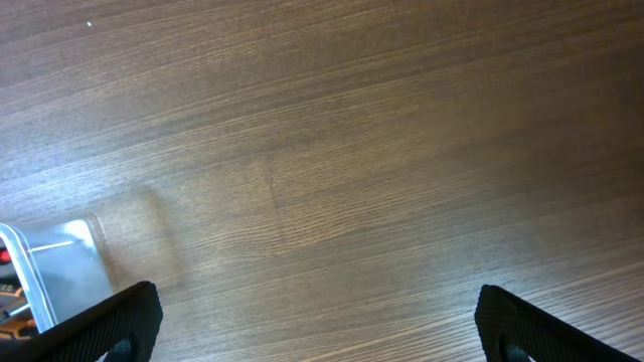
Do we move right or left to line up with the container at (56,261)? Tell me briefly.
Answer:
To grasp the container at (56,261), the jaws have to slide left.
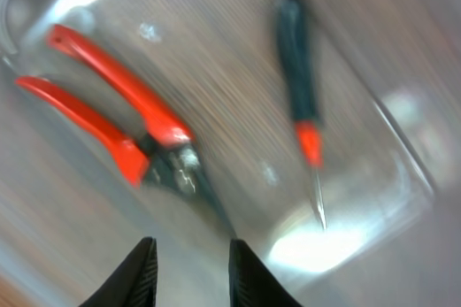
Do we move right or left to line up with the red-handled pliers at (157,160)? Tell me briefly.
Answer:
To grasp the red-handled pliers at (157,160), the jaws have to slide left.
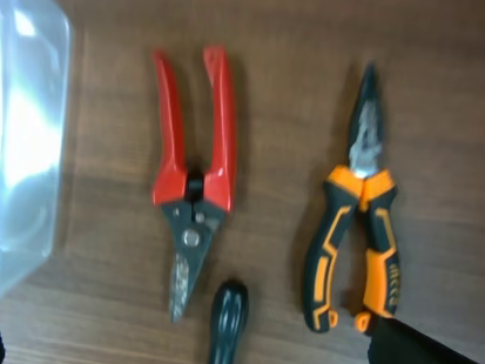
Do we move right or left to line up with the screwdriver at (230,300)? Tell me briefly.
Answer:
To grasp the screwdriver at (230,300), the jaws have to slide right.
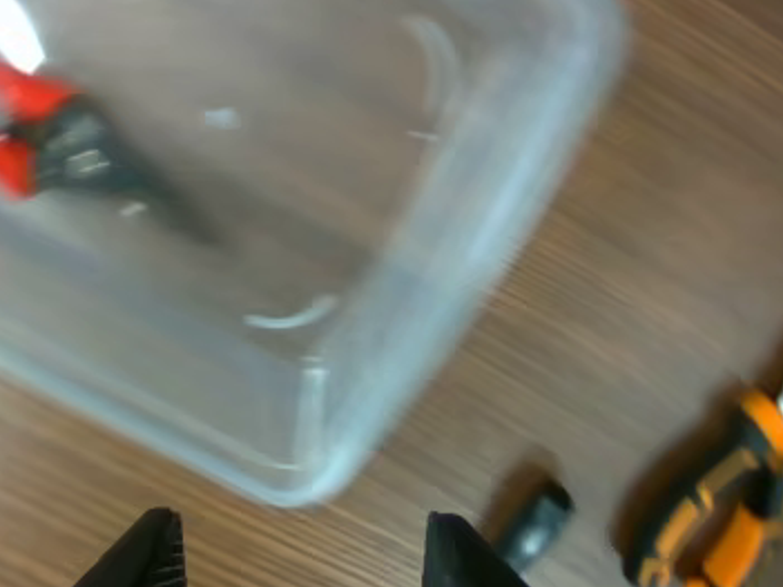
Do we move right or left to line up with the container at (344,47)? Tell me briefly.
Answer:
To grasp the container at (344,47), the jaws have to slide right.
